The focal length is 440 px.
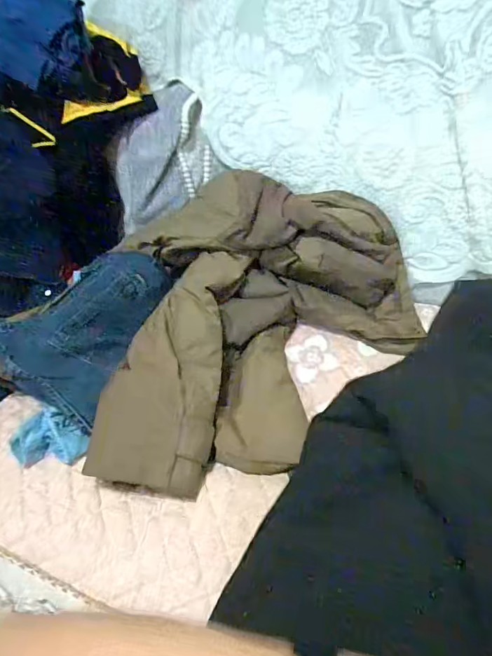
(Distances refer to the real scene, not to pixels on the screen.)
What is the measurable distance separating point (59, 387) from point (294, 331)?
35.2 cm

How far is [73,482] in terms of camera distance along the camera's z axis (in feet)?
1.75

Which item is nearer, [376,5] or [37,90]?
[376,5]

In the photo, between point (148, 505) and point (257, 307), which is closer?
point (148, 505)

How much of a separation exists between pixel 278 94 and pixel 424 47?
0.22 meters

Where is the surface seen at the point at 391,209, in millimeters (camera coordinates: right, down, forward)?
(228, -185, 688)

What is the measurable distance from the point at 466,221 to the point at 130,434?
55.5 centimetres

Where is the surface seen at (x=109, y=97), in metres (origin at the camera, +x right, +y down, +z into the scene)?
(-0.250, -0.423, 0.805)

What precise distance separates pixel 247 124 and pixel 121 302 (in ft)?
1.23

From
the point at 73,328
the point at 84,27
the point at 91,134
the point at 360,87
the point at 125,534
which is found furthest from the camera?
the point at 91,134

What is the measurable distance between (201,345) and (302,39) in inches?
19.57

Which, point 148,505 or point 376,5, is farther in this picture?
point 376,5

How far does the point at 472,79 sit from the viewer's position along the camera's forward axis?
1.917 ft

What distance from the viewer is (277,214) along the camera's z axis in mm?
661

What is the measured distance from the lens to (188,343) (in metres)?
0.57

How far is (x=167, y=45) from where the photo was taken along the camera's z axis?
2.570ft

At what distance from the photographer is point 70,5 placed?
27.69 inches

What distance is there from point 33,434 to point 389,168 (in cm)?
62.4

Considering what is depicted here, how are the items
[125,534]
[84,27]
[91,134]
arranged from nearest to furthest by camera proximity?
[125,534] → [84,27] → [91,134]

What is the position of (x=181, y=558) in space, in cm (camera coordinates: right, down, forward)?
(-6.6, 23.8, 45.2)

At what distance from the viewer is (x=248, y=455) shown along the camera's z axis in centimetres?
52.5

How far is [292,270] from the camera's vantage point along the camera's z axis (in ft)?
2.26

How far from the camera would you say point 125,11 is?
79.1 cm
